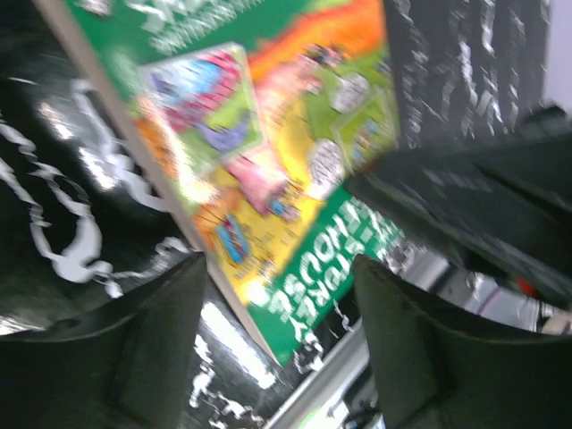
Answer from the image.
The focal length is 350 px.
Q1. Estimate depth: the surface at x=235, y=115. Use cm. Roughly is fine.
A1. ~12 cm

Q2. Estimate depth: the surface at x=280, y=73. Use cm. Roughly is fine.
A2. ~13 cm

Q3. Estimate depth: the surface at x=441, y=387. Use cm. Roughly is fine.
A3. ~7 cm

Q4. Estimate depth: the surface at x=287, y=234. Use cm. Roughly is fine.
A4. ~16 cm

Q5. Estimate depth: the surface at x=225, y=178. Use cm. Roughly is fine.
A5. ~13 cm

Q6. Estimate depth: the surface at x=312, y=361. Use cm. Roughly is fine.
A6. ~25 cm

